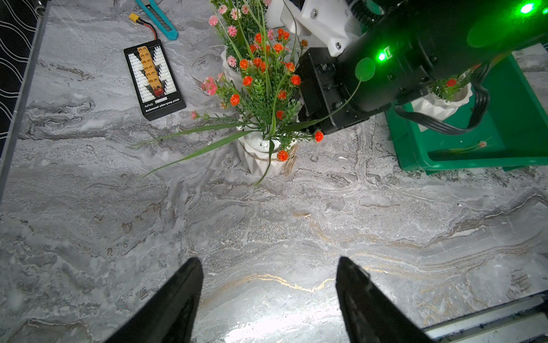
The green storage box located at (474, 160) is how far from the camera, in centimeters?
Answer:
I'd say 28.1 cm.
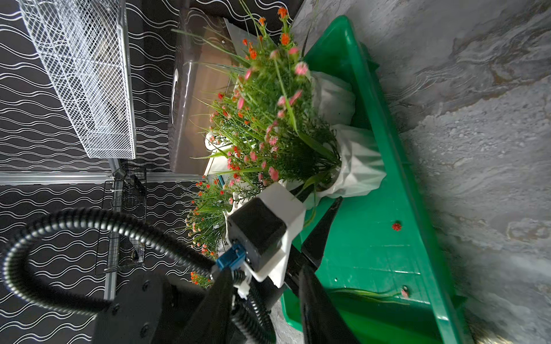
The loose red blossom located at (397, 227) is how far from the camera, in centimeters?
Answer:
I'd say 22.9 cm.
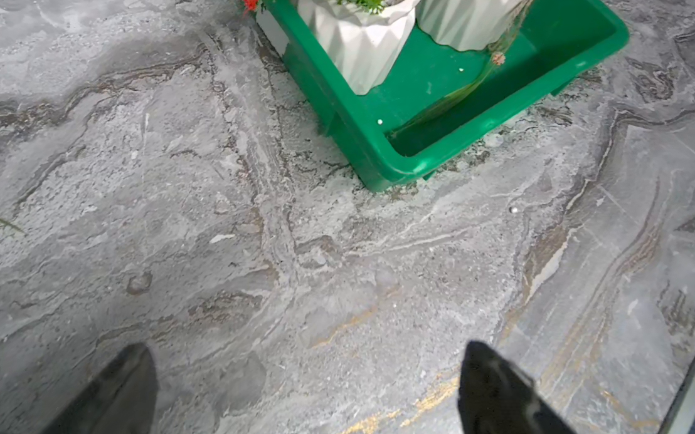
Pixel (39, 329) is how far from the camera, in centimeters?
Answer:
I'd say 22.2 cm.
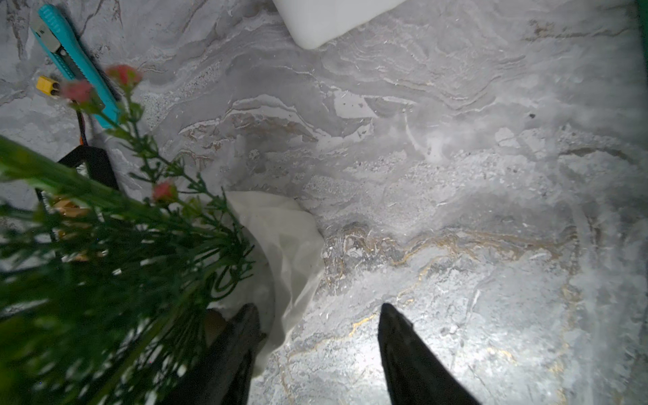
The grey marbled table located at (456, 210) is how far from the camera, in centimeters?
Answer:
I'd say 15.9 cm.
